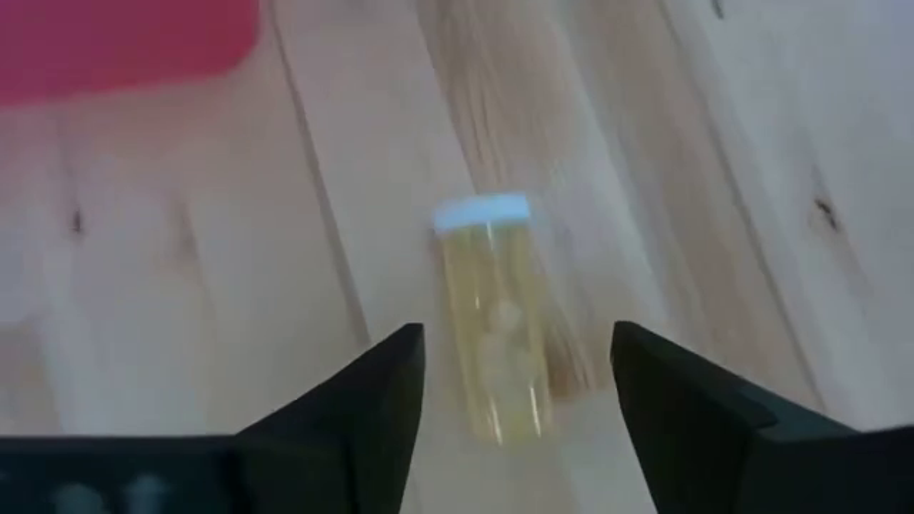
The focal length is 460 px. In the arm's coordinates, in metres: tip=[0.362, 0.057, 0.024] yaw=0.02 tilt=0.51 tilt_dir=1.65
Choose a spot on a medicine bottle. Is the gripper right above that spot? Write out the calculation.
Medicine bottle: pixel (497, 336)
Spot straight below the gripper: (496, 338)
Offset right in the image ≈ 0.000 m
Offset up in the image ≈ 0.001 m
Image right, in the arm's axes = (cos(yaw), sin(yaw)) = (cos(0.02), sin(0.02)) = (1.000, 0.020)
Image up, in the arm's axes = (-sin(yaw), cos(yaw)) = (-0.020, 1.000)
Move = offset right · image right + offset up · image up = 0.000 · (1.000, 0.020) + 0.001 · (-0.020, 1.000) = (0.000, 0.001) m
Goal = tip + move = (0.362, 0.057) + (0.000, 0.001) = (0.362, 0.058) m
Length of the move = √(0.000² + 0.001²) = 0.001 m
Lined up (within 0.02 m)? 0.001 < 0.02, so yes
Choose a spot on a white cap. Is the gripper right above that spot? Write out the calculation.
White cap: pixel (481, 214)
Spot straight below the gripper: (496, 338)
Offset right in the image ≈ -0.004 m
Offset up in the image ≈ 0.037 m
Image right, in the arm's axes = (cos(yaw), sin(yaw)) = (cos(0.02), sin(0.02)) = (1.000, 0.020)
Image up, in the arm's axes = (-sin(yaw), cos(yaw)) = (-0.020, 1.000)
Move = offset right · image right + offset up · image up = -0.004 · (1.000, 0.020) + 0.037 · (-0.020, 1.000) = (-0.005, 0.037) m
Goal = tip + move = (0.362, 0.057) + (-0.005, 0.037) = (0.357, 0.094) m
Length of the move = √((-0.005)² + 0.037²) = 0.037 m
Lined up (within 0.02 m)? 0.037 ≥ 0.02, so no
